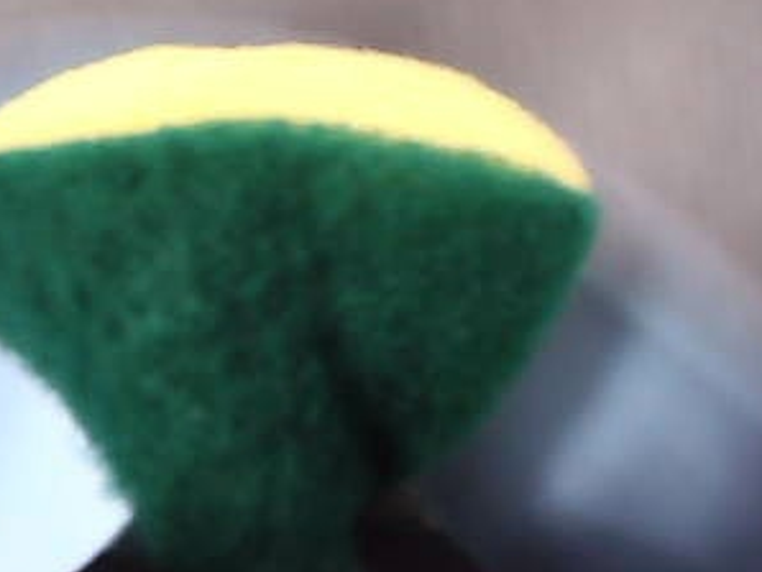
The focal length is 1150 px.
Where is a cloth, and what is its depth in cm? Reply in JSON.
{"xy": [256, 320], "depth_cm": 8.7}
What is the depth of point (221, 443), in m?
0.089
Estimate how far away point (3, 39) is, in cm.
42.3
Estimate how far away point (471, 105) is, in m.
0.099
